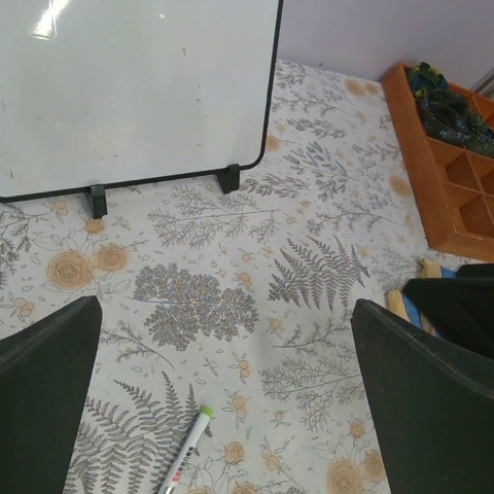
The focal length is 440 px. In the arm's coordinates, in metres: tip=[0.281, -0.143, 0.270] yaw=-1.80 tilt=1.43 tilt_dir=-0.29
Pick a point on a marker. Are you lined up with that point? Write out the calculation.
Marker: at (179, 463)
Going straight down, the gripper lands at: (106, 430)
Gap right in the picture ≈ 0.061 m
Gap up in the picture ≈ -0.023 m
Picture right, in the arm's axes = (cos(yaw), sin(yaw)) = (cos(-1.80), sin(-1.80)) = (-0.227, -0.974)
Picture up, in the arm's axes = (-sin(yaw), cos(yaw)) = (0.974, -0.227)
Move = gap right · picture right + gap up · picture up = 0.061 · (-0.227, -0.974) + (-0.023) · (0.974, -0.227) = (-0.036, -0.054) m
Goal = tip + move = (0.281, -0.143) + (-0.036, -0.054) = (0.245, -0.197) m
Length of the move = √((-0.036)² + (-0.054)²) = 0.065 m
Lined up (within 0.02 m)? 0.065 ≥ 0.02, so no
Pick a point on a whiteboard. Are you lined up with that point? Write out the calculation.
Whiteboard: at (115, 87)
Going straight down, the gripper lands at: (106, 430)
Gap right in the picture ≈ -0.049 m, ignoring height (the point only appears right of the landing spot because of the viewpoint)
Gap up in the picture ≈ 0.269 m
Picture right, in the arm's axes = (cos(yaw), sin(yaw)) = (cos(-1.80), sin(-1.80)) = (-0.227, -0.974)
Picture up, in the arm's axes = (-sin(yaw), cos(yaw)) = (0.974, -0.227)
Move = gap right · picture right + gap up · picture up = -0.049 · (-0.227, -0.974) + 0.269 · (0.974, -0.227) = (0.273, -0.013) m
Goal = tip + move = (0.281, -0.143) + (0.273, -0.013) = (0.554, -0.156) m
Length of the move = √(0.273² + (-0.013)²) = 0.273 m
Lined up (within 0.02 m)? 0.273 ≥ 0.02, so no
